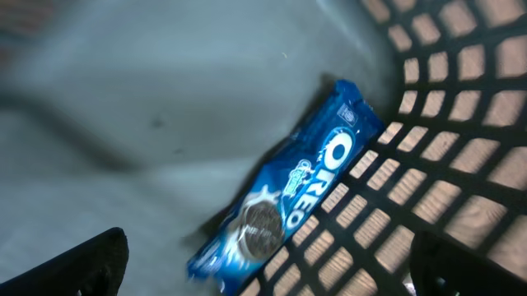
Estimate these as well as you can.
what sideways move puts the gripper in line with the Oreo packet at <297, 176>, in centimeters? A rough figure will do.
It comes to 3 centimetres to the right.
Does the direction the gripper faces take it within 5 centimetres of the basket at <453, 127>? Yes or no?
No
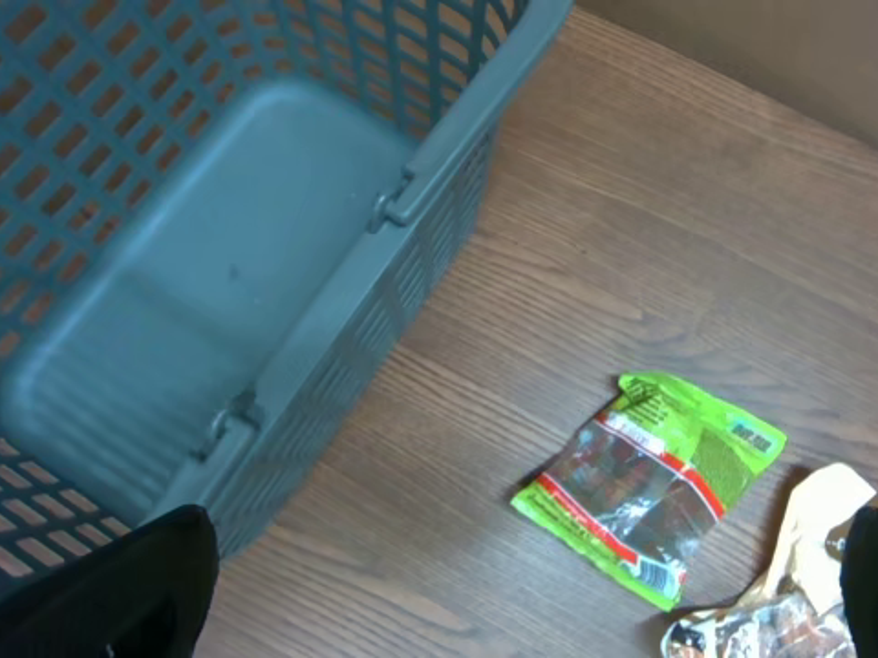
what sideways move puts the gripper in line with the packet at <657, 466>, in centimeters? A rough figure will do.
It comes to 10 centimetres to the right.
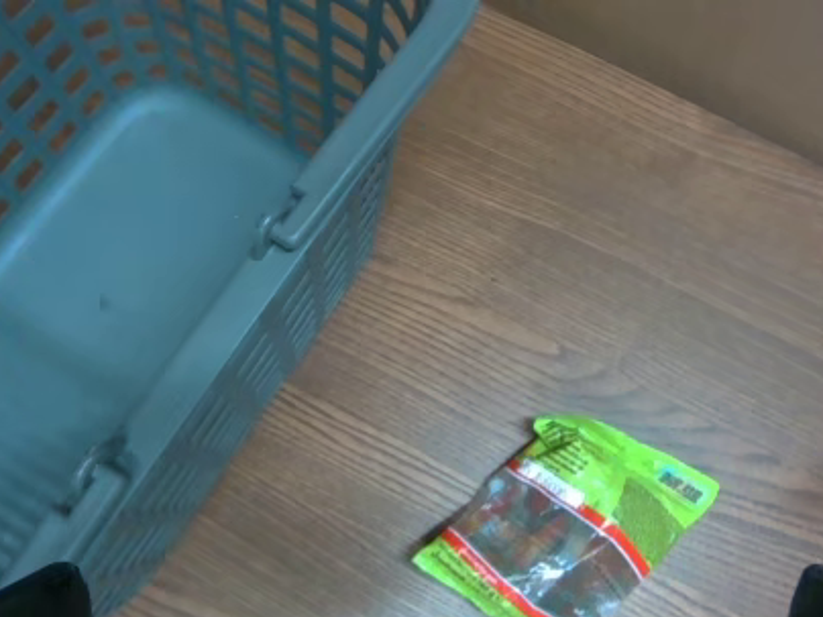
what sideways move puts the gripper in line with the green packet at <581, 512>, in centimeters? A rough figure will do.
It comes to 10 centimetres to the right.
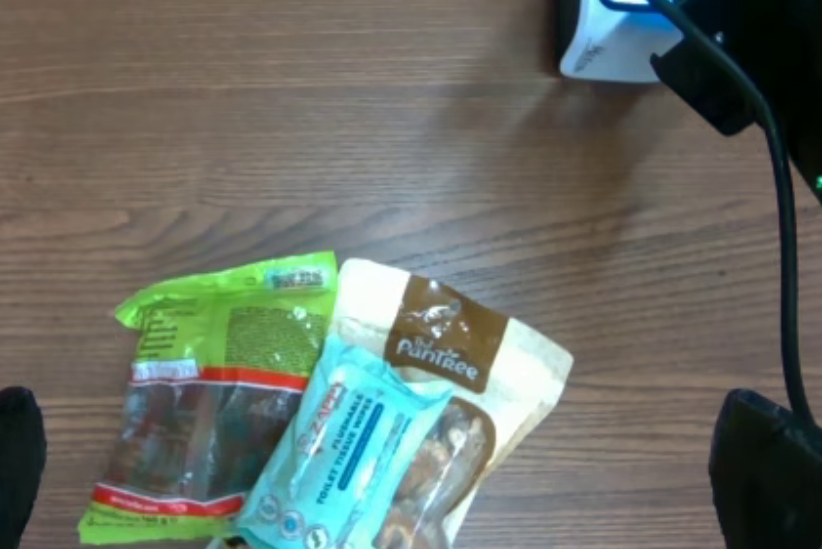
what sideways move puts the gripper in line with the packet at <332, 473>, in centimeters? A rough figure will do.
It comes to 2 centimetres to the left.
